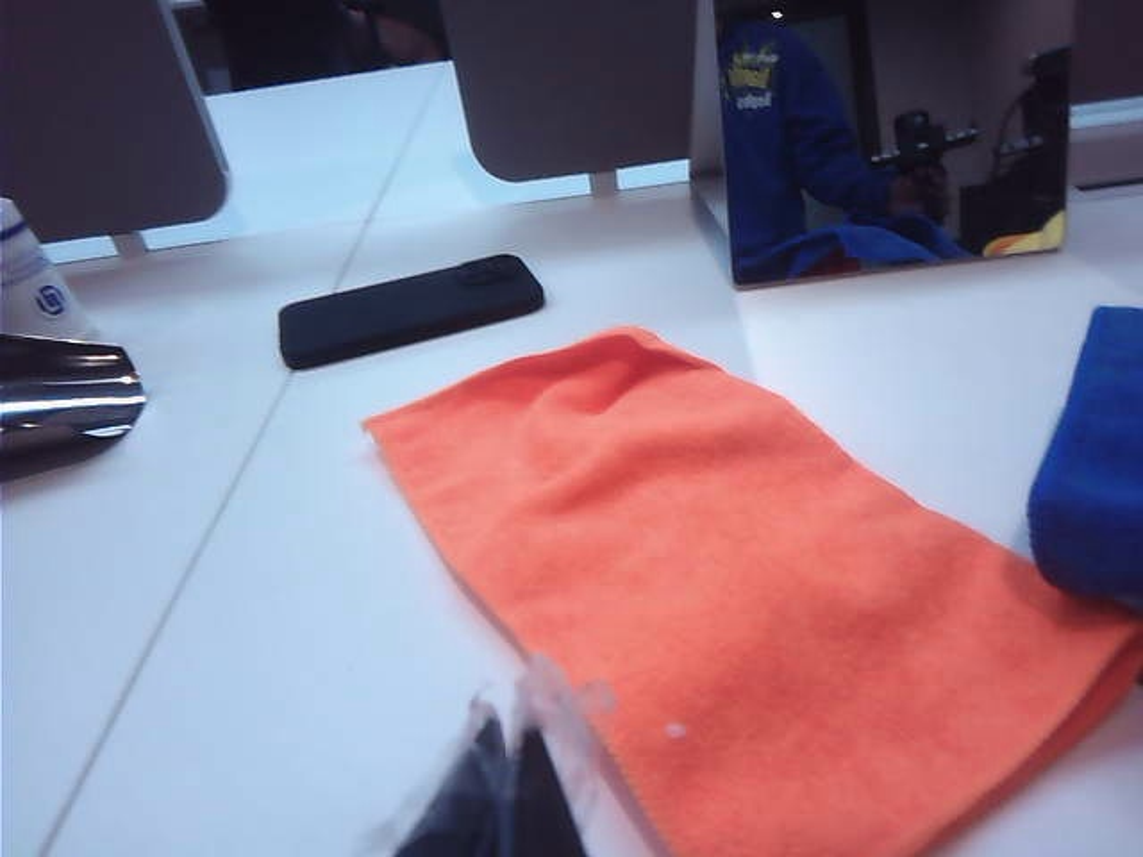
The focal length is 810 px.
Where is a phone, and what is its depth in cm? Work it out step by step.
Position in the image: (343, 325)
Edges: (280, 340), (535, 279)
Apparent size = sqrt((535 - 280)^2 + (340 - 279)^2) = 262 px
Real size: about 16.0 cm
Depth = focal length * real size / apparent size = 810 * 16.0 / 262 = 49.5 cm
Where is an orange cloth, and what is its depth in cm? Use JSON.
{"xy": [840, 670], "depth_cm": 24.2}
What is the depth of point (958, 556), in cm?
27.2
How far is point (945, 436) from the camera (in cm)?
34.9
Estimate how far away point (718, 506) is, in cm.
30.5
